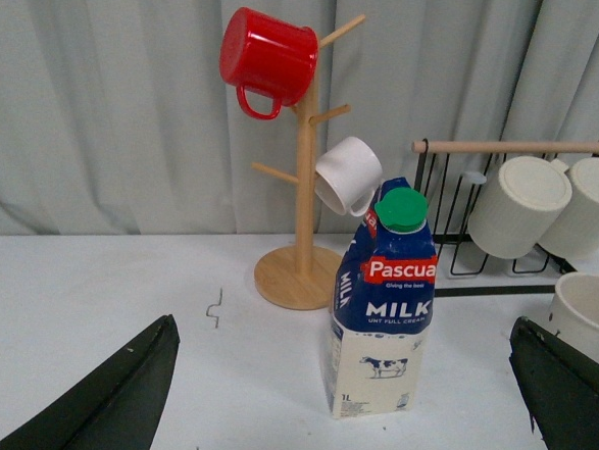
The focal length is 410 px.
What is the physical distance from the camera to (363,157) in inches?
18.31

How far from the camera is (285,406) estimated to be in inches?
14.55

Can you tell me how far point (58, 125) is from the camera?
1.640 ft

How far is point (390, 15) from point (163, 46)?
25.1cm

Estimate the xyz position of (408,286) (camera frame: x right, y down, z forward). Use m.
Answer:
(0.074, 0.042, 0.276)

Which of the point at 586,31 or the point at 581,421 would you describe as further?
the point at 586,31

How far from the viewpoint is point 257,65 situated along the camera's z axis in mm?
349

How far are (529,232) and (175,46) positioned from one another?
440 mm

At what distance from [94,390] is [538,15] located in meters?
0.57

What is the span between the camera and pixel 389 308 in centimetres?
28.4

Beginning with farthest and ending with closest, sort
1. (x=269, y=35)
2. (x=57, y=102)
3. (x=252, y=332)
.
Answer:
(x=57, y=102) → (x=252, y=332) → (x=269, y=35)

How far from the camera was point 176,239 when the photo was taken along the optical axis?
619 millimetres

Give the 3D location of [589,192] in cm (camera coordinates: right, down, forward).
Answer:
(30.7, -3.5, 42.8)

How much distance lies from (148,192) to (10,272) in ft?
0.70

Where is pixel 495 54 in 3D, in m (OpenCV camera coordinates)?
(0.230, -0.200, 0.478)

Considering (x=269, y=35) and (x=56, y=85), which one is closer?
(x=269, y=35)

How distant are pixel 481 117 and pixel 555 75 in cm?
9.4

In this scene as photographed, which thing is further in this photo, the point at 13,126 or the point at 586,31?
the point at 13,126

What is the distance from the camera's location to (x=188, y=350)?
427 mm

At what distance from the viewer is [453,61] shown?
1.608 ft

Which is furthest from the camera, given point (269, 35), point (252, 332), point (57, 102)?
point (57, 102)

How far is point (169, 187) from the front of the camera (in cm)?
55.9

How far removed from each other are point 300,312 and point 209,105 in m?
0.27
